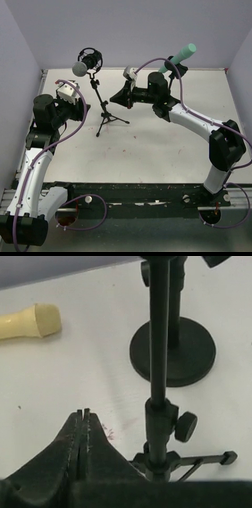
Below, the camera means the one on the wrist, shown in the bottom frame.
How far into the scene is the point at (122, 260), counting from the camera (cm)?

65.0 centimeters

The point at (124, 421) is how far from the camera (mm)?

436 millimeters

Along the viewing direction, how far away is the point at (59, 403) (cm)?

45.4 centimeters

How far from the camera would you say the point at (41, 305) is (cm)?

49.4 centimeters

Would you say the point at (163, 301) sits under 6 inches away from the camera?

No

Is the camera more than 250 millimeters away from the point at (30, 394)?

Yes

